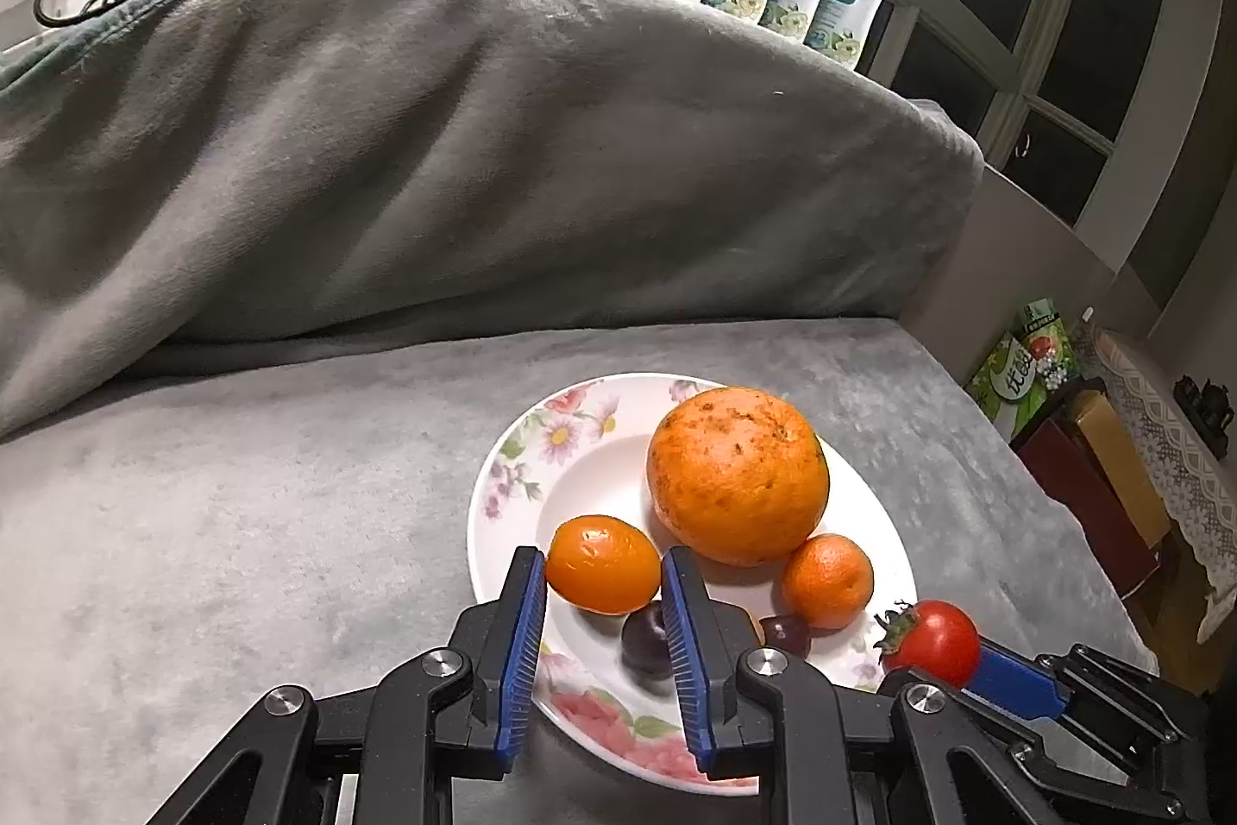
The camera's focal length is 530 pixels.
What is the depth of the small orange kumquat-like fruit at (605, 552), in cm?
12.2
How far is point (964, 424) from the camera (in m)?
0.345
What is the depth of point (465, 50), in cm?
16.8
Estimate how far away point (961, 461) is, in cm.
31.0
